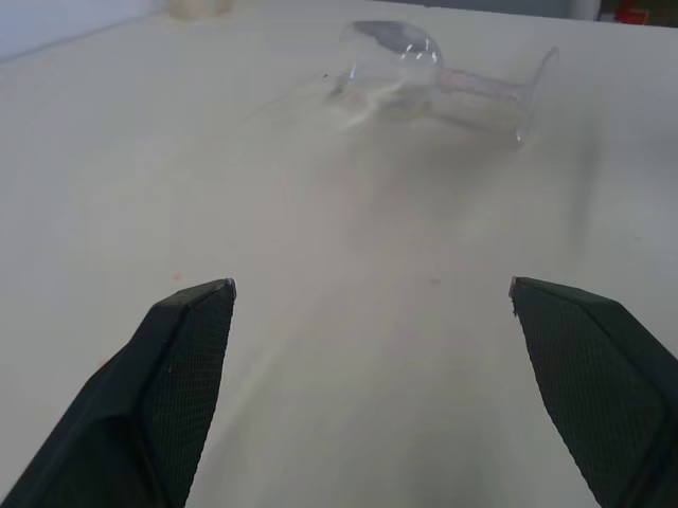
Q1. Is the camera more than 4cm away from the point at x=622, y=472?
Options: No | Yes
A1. Yes

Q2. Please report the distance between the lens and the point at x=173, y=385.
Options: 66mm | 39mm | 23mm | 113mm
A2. 66mm

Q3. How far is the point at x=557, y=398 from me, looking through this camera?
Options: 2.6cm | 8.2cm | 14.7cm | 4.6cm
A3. 8.2cm

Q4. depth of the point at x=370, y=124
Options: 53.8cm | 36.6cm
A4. 36.6cm

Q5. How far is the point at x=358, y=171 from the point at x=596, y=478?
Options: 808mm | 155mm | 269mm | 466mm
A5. 269mm

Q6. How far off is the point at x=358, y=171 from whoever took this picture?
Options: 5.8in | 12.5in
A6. 12.5in

